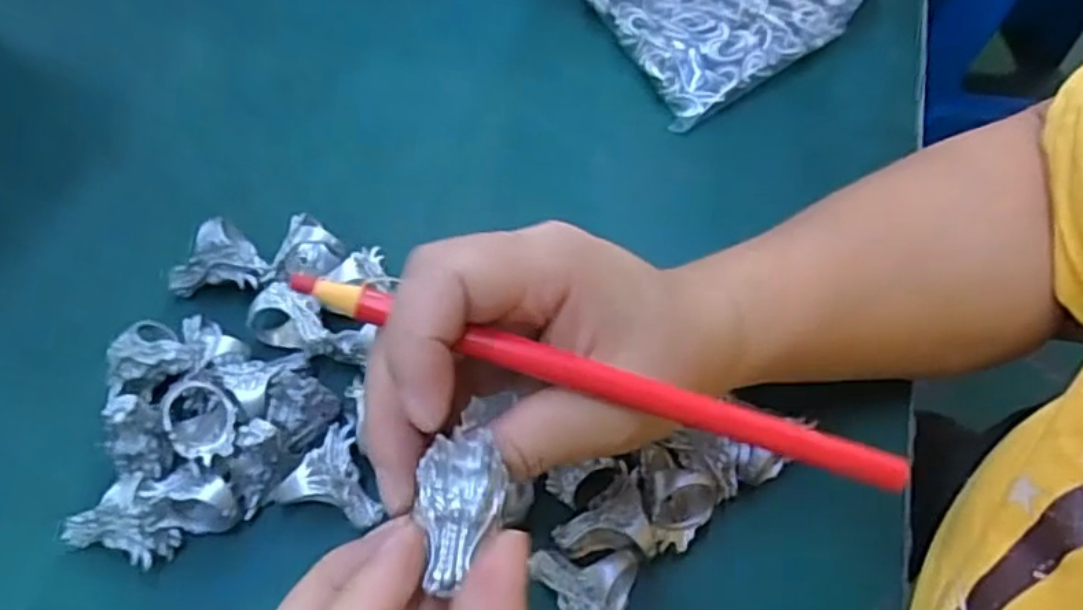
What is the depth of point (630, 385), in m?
0.211
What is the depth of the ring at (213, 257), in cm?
34.8
